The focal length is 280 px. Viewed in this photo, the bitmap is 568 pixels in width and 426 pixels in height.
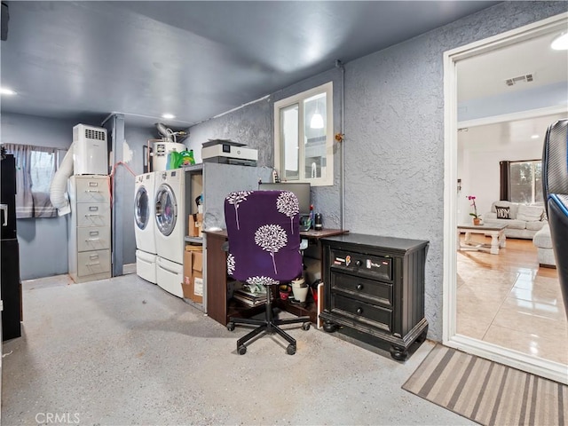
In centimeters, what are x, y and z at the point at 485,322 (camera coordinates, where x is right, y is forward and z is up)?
(182, 255, -99)

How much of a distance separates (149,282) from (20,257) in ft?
6.97

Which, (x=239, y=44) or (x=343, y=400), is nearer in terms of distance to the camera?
(x=343, y=400)

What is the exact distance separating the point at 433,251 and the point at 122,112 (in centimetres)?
451

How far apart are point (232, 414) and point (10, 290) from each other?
222 centimetres

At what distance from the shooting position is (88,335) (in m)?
2.38

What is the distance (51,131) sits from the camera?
4480 mm

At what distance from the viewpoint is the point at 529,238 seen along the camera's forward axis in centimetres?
719

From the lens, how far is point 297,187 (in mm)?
2898

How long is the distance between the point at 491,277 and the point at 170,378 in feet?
14.0

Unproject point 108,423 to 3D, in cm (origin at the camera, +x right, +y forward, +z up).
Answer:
(-89, 144, -107)

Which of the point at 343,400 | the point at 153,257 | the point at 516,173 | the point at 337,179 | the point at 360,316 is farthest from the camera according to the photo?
the point at 516,173

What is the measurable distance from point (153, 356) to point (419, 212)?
234 centimetres

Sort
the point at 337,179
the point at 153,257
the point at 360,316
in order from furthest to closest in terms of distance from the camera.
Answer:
1. the point at 153,257
2. the point at 337,179
3. the point at 360,316

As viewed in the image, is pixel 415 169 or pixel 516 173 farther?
pixel 516 173

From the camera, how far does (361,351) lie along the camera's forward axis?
2.13 meters

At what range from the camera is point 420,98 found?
7.54 feet

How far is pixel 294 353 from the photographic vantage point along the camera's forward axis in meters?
2.09

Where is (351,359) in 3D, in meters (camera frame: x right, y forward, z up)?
(0.48, 2.01, -1.05)

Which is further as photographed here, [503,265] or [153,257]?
[503,265]

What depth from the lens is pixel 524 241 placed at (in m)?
7.12

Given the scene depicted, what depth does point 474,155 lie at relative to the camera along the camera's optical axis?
891cm

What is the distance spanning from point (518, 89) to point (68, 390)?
559 cm
